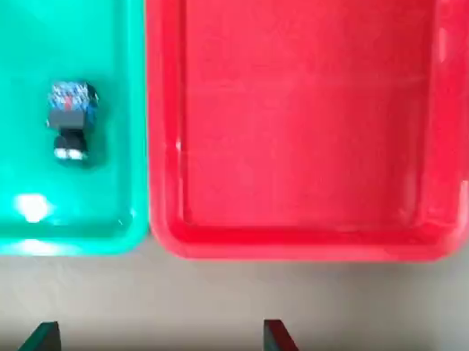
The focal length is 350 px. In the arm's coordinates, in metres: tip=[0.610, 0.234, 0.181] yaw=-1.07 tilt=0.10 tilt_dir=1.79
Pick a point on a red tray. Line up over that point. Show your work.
Red tray: at (309, 132)
Spot straight below the gripper: (191, 249)
Offset right in the image ~ 0.104 m
Offset up in the image ~ 0.102 m
Image right, in the arm's axes = (cos(yaw), sin(yaw)) = (cos(-1.07), sin(-1.07)) = (0.480, -0.877)
Image up, in the arm's axes = (-sin(yaw), cos(yaw)) = (0.877, 0.480)
Move = offset right * image right + offset up * image up = 0.104 * (0.480, -0.877) + 0.102 * (0.877, 0.480) = (0.139, -0.042) m
New position = tip + move = (0.610, 0.234) + (0.139, -0.042) = (0.749, 0.192) m
Distance to move = sqrt(0.139**2 + (-0.042)**2) = 0.145 m
Lined up already (within 0.02 m)? 0.145 >= 0.02, so no
